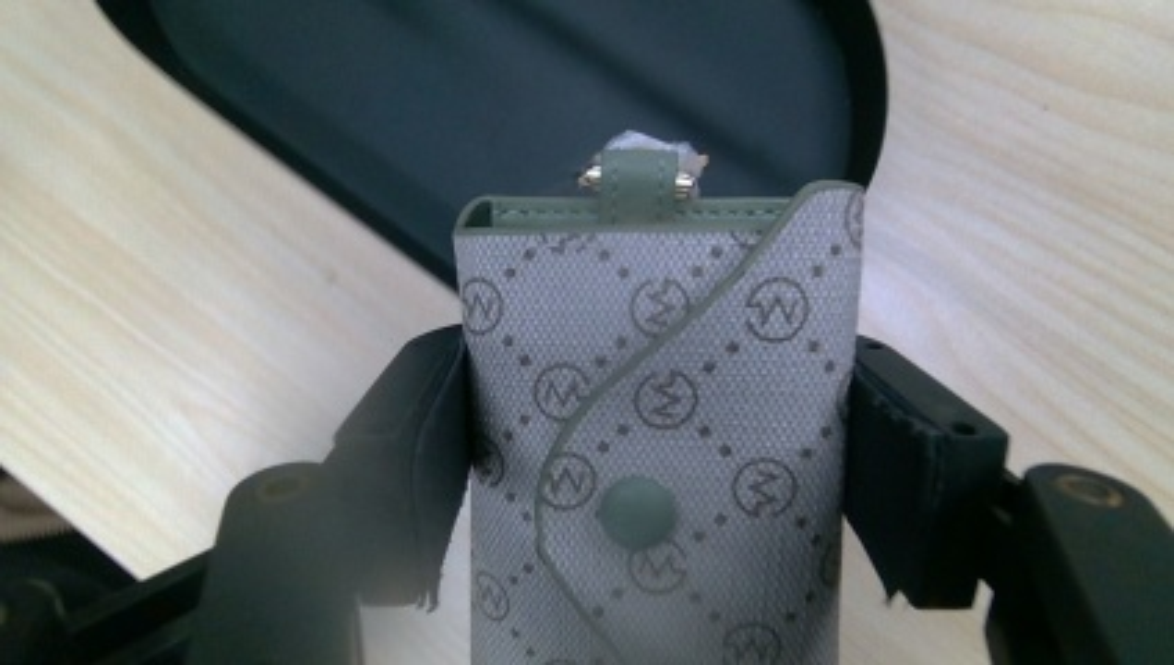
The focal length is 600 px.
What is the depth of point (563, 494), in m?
0.074
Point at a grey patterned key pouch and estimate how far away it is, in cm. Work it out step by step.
Pixel: (663, 306)
Endpoints: (474, 407), (843, 407)
Size in the image = 843 - 474 = 369 px
Actual size ≈ 4.7 cm
Distance from the camera = focal length × actual size / size in the image = 600 × 4.7 / 369 = 7.6 cm
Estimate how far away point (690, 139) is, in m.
0.203
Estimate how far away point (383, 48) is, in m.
0.219
